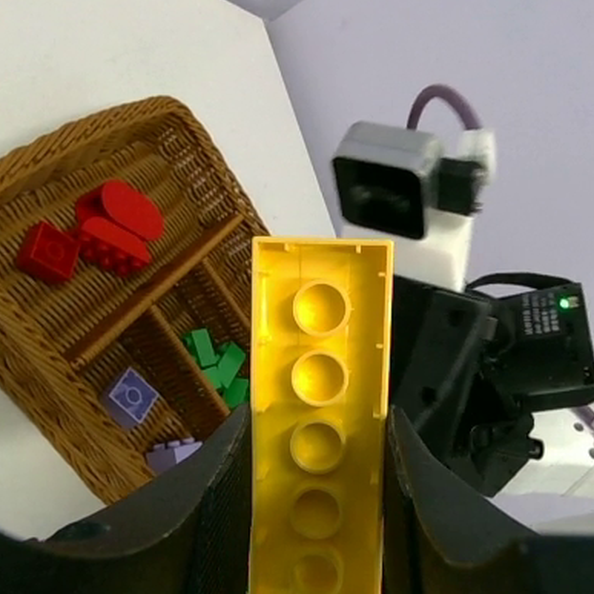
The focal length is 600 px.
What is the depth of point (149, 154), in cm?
56.0
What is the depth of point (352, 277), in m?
0.137
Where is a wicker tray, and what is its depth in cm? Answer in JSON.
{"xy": [97, 327], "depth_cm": 43.7}
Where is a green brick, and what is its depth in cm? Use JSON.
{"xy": [231, 353], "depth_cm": 53.9}
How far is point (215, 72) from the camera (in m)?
0.725
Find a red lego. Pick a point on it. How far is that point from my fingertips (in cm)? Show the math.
Where the fingertips would meet: pixel (322, 414), depth: about 14.9 cm
Red lego: pixel (49, 250), depth: about 42.0 cm
Forward = object depth - fingertip depth = 42.0 - 14.9 = 27.1 cm
Right of the fingertips: about -20.3 cm
Down from the fingertips: about -8.2 cm
Straight-line distance = sqrt(forward^2 + right^2 + down^2) = sqrt(27.1^2 + (-20.3)^2 + (-8.2)^2) = 34.8 cm
